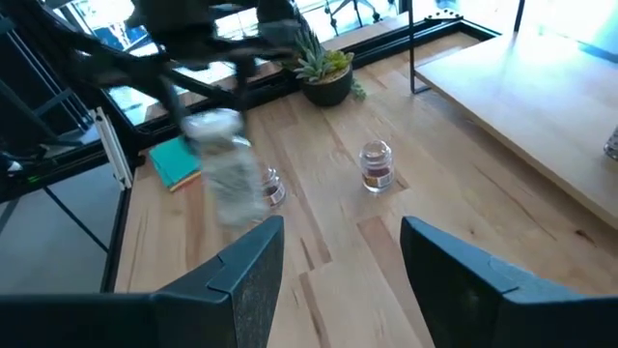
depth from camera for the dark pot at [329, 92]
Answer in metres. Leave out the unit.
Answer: 0.545
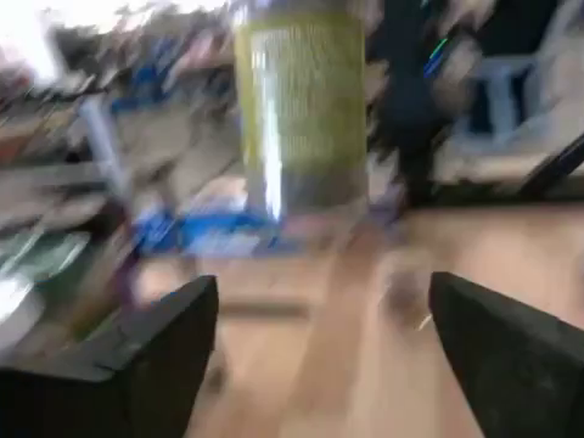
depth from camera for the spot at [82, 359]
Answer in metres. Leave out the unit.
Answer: 0.060
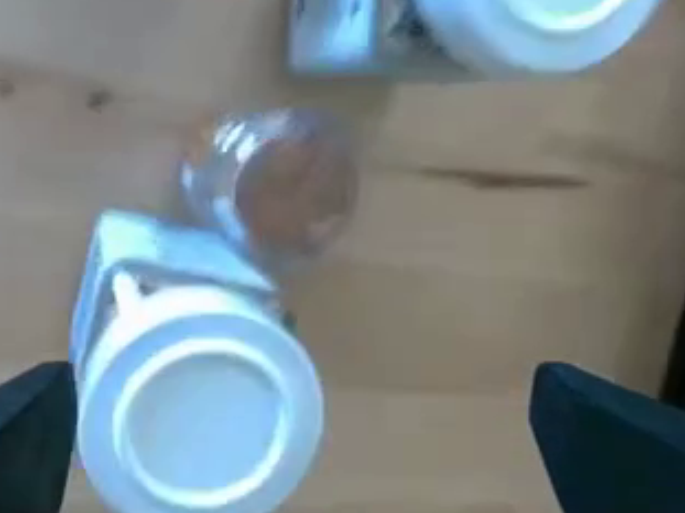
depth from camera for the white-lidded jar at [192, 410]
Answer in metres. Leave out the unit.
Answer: 0.123
